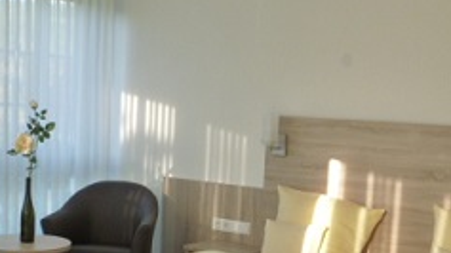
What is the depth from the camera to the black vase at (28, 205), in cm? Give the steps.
Edge pixels: (27, 175), (27, 243)
True span parallel to the image plane ≈ 38.3 cm
Apparent span = 243 - 175 = 68 px
Focal length ≈ 750 px
Distance from the camera = focal length · true span / apparent span = 750 · 38.3 / 68 = 422.4 cm
